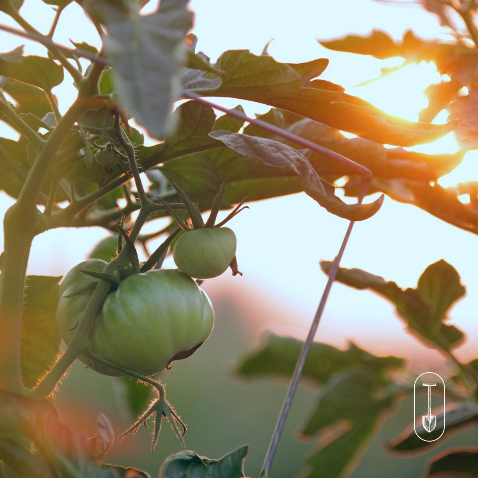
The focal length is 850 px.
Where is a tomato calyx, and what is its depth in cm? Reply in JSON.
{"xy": [153, 408], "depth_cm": 46.0}
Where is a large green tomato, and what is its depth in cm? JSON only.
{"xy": [145, 321], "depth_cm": 45.7}
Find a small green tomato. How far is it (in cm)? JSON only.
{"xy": [205, 252], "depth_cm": 46.8}
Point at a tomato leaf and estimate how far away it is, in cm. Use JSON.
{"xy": [311, 98], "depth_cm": 46.3}
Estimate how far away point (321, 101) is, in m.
0.463
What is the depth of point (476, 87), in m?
0.618
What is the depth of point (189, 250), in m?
0.472
